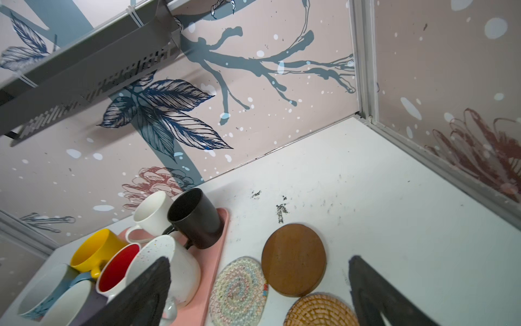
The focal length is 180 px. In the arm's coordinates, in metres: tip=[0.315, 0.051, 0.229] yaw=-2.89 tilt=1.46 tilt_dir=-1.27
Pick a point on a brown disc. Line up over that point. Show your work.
Brown disc: at (293, 259)
Going straight down, the gripper lands: below the image
Gap right in the image ≈ -0.024 m
Gap up in the image ≈ 0.116 m
Image right, in the arm's axes = (cos(yaw), sin(yaw)) = (cos(-2.89), sin(-2.89)) = (-0.969, -0.249)
Image up, in the arm's axes = (-sin(yaw), cos(yaw)) = (0.249, -0.969)
Move = gap right · image right + gap up · image up = -0.024 · (-0.969, -0.249) + 0.116 · (0.249, -0.969) = (0.052, -0.106) m
Target = tip + move = (0.315, 0.051) + (0.052, -0.106) = (0.367, -0.055) m
Length of the move = √(0.052² + (-0.106)²) = 0.118 m
Lined up to begin with (within 0.02 m)? 0.118 ≥ 0.02, so no
